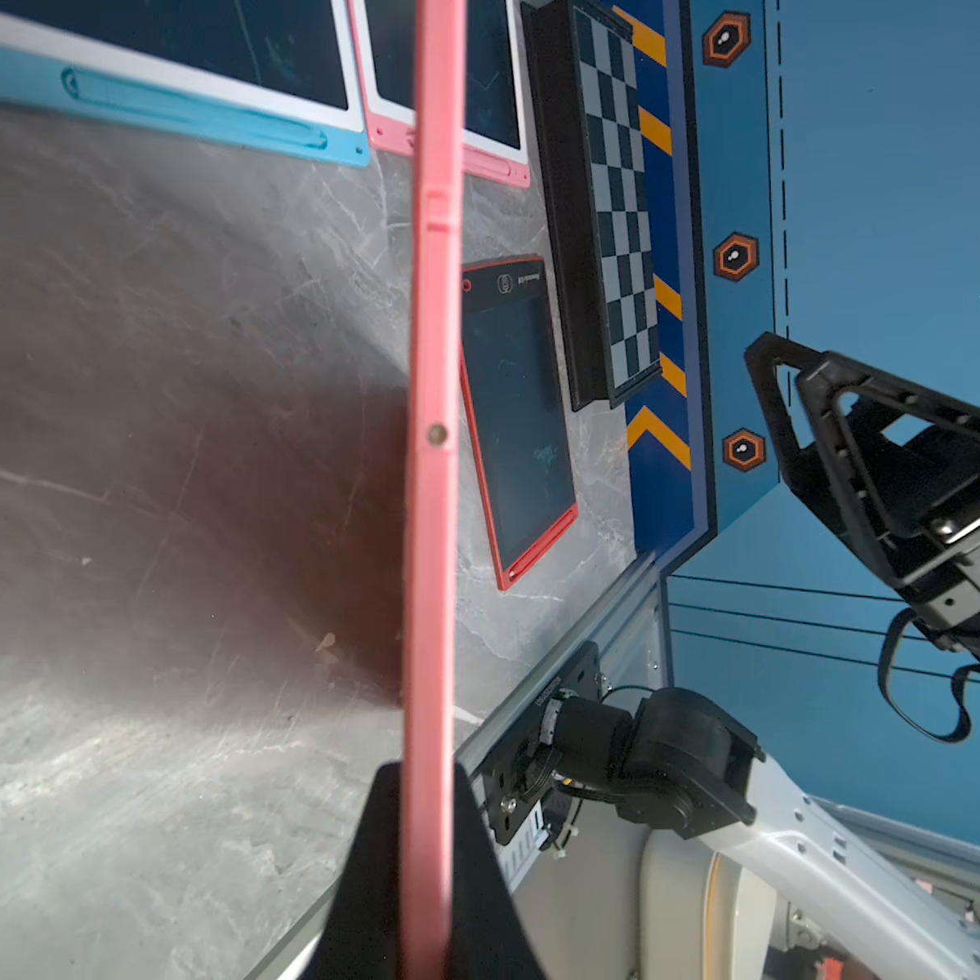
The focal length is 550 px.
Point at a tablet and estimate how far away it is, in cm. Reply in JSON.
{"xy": [514, 403], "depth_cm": 42.8}
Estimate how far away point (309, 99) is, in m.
0.28
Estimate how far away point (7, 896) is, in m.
0.18
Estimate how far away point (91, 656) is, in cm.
20.3
